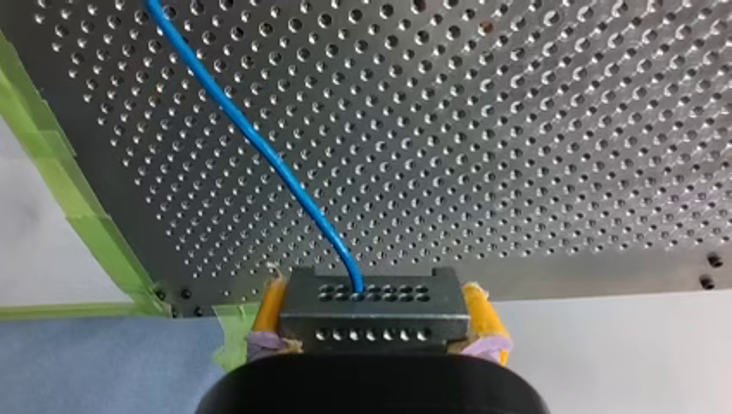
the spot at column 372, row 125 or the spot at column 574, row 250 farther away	The spot at column 574, row 250
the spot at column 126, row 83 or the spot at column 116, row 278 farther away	The spot at column 116, row 278
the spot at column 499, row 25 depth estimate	32.9 centimetres
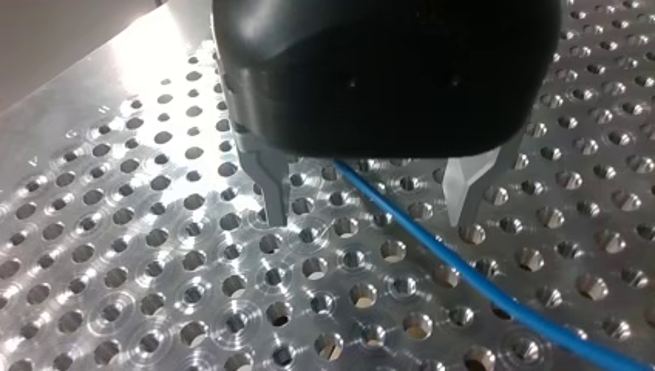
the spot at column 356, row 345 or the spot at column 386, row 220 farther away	The spot at column 386, row 220
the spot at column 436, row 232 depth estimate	16.8 centimetres
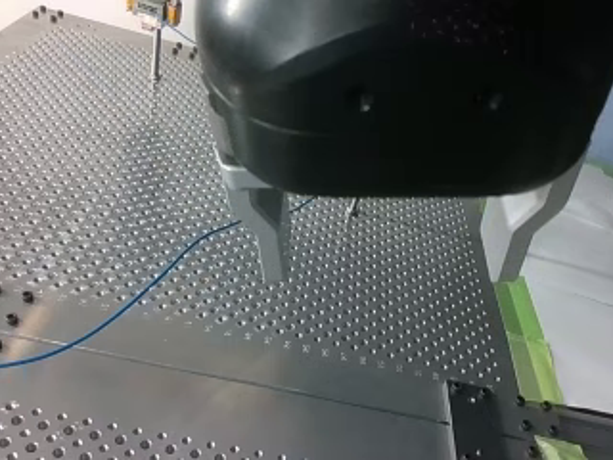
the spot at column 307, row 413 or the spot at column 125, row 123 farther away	The spot at column 125, row 123
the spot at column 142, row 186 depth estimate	73.8 centimetres
